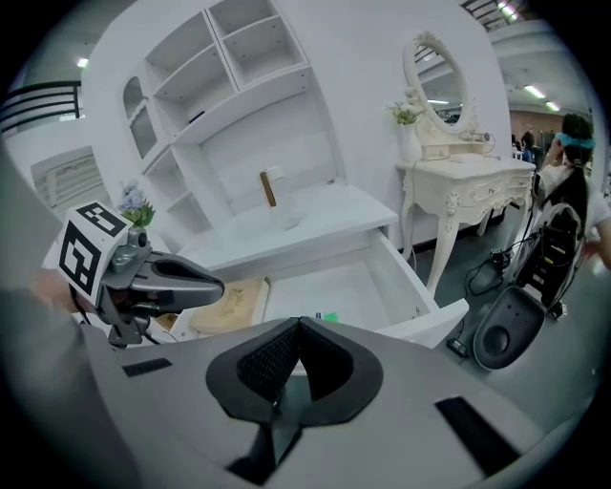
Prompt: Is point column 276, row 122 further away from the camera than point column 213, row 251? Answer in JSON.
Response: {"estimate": true}

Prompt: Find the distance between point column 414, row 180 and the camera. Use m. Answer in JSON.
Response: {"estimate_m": 0.620}

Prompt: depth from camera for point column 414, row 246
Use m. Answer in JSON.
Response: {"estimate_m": 1.017}

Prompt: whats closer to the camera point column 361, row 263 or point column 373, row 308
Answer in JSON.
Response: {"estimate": "point column 373, row 308"}

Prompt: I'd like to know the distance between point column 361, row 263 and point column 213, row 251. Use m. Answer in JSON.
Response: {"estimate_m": 0.477}

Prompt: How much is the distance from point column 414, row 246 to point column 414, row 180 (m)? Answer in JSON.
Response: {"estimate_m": 0.623}

